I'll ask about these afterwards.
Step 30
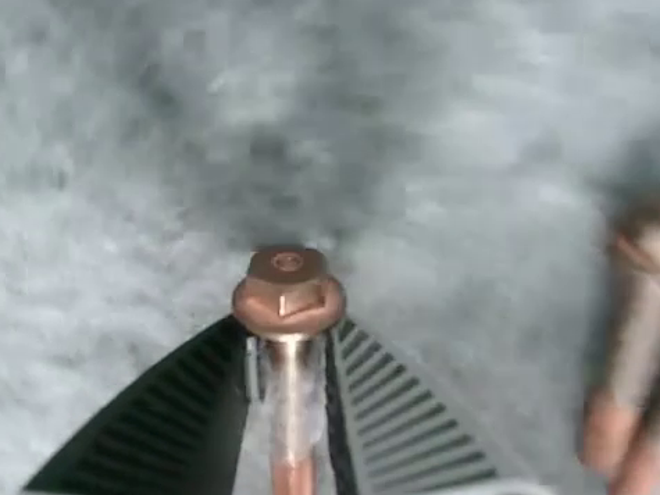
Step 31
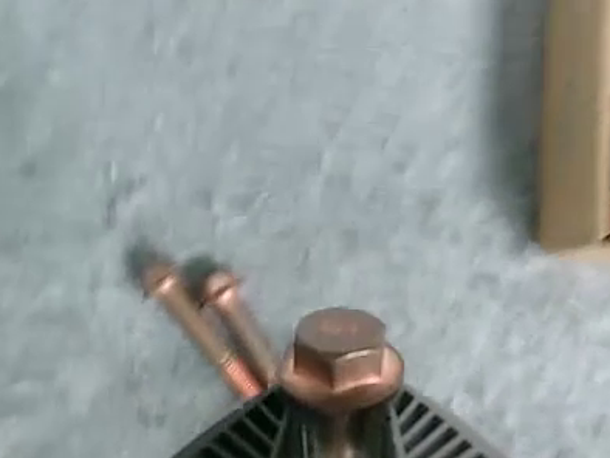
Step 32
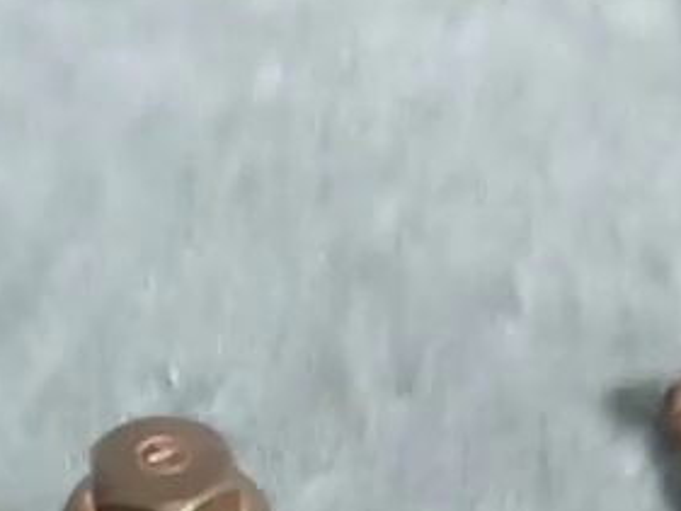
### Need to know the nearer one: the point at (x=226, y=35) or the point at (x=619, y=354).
The point at (x=619, y=354).

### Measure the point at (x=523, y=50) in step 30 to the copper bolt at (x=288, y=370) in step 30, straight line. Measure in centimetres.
6.9 cm.

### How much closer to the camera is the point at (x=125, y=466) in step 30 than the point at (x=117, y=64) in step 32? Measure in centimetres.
24.5 cm.

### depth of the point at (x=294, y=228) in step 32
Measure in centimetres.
29.9 cm.

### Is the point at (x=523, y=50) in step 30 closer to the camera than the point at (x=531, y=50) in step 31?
Yes.

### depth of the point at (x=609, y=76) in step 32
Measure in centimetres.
34.2 cm.

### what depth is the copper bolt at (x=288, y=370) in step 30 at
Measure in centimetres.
11.8 cm.

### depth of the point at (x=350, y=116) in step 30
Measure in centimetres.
11.0 cm.

